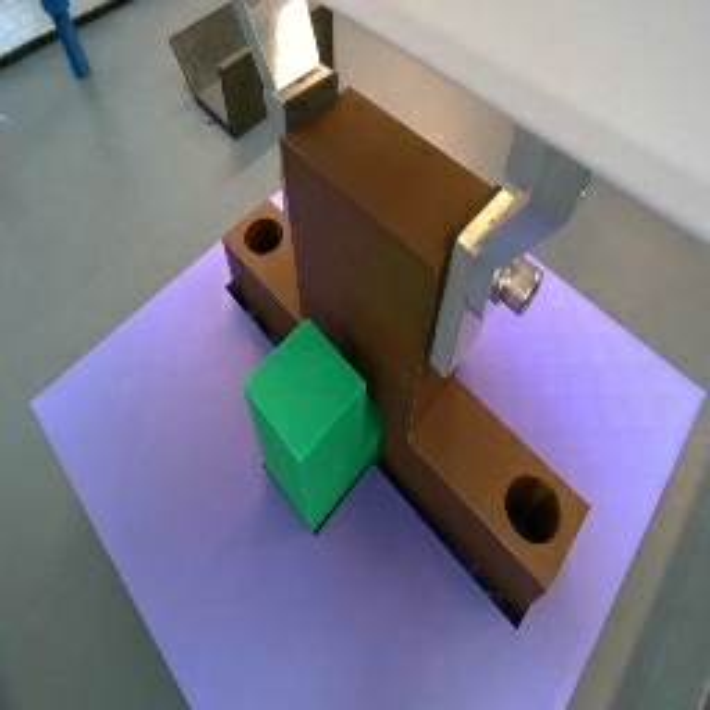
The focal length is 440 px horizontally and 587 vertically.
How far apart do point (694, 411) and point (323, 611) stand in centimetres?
18.4

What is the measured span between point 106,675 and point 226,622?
87 mm

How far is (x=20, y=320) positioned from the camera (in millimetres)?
292

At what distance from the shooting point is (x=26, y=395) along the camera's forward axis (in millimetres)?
268

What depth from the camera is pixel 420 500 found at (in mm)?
191

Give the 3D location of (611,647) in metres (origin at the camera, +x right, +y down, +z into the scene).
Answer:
(0.128, 0.105, 0.208)

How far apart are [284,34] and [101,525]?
160 millimetres

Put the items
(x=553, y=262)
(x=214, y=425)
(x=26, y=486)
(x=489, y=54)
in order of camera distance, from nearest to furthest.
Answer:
(x=489, y=54) < (x=214, y=425) < (x=26, y=486) < (x=553, y=262)

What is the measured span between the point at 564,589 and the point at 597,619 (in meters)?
0.014

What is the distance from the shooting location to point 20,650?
0.684ft

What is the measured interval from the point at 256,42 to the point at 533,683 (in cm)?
18.9

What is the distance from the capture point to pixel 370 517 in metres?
0.182

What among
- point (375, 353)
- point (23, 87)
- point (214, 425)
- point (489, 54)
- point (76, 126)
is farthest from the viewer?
point (23, 87)

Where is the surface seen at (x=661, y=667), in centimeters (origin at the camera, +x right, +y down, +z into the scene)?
(15.0, 11.0, 20.5)

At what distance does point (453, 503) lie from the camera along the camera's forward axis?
0.566 ft

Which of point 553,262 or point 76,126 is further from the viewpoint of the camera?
point 76,126

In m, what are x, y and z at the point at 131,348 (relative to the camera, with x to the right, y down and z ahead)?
(-0.108, -0.004, 0.216)

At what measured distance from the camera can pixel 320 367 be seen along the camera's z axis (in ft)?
0.493

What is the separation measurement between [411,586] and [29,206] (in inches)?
14.15

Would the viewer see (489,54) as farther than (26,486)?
No

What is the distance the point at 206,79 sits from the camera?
392mm

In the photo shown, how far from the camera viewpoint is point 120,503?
18.4cm
